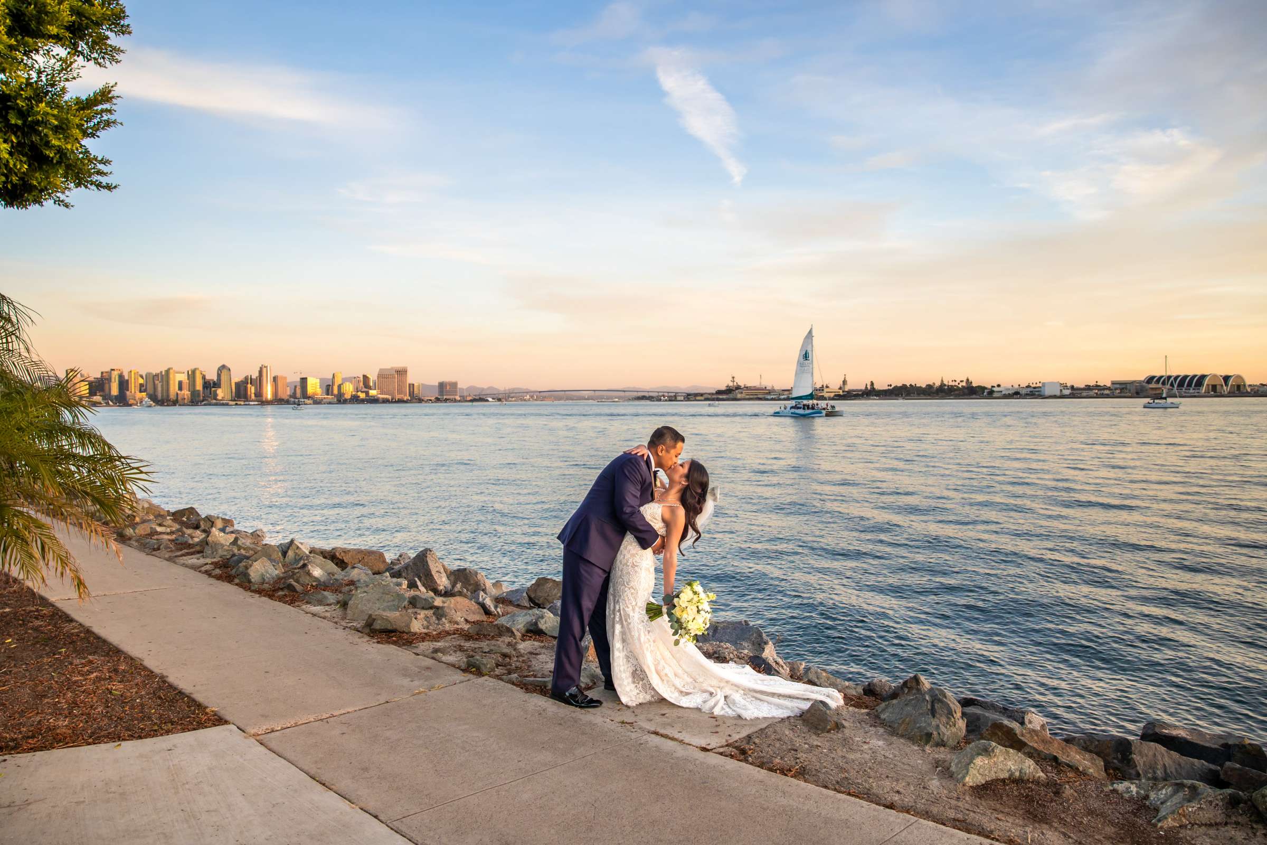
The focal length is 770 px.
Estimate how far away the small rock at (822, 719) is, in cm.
561.7
